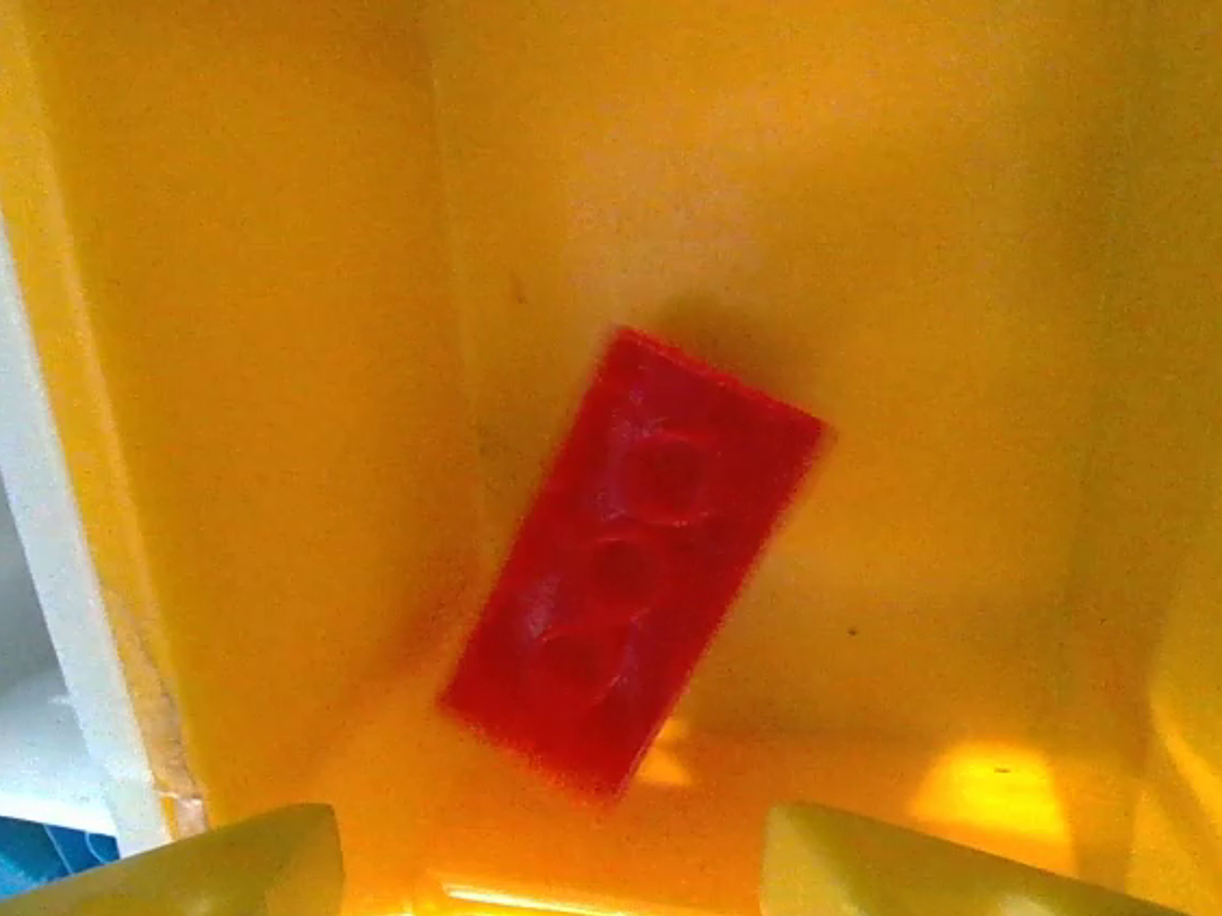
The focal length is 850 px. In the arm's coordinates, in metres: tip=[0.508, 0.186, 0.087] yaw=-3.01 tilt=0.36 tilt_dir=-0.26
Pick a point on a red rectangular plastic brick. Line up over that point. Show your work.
Red rectangular plastic brick: pixel (632, 561)
Spot straight below the gripper: (614, 719)
Gap right in the image ~ 0.001 m
Gap up in the image ~ 0.023 m
Image right, in the arm's axes = (cos(yaw), sin(yaw)) = (cos(-3.01), sin(-3.01)) = (-0.991, -0.131)
Image up, in the arm's axes = (-sin(yaw), cos(yaw)) = (0.131, -0.991)
Move = gap right * image right + gap up * image up = 0.001 * (-0.991, -0.131) + 0.023 * (0.131, -0.991) = (0.002, -0.023) m
New position = tip + move = (0.508, 0.186) + (0.002, -0.023) = (0.510, 0.163) m
Distance to move = sqrt(0.002**2 + (-0.023)**2) = 0.023 m
Lined up before the move (within 0.02 m)? 0.023 >= 0.02, so no
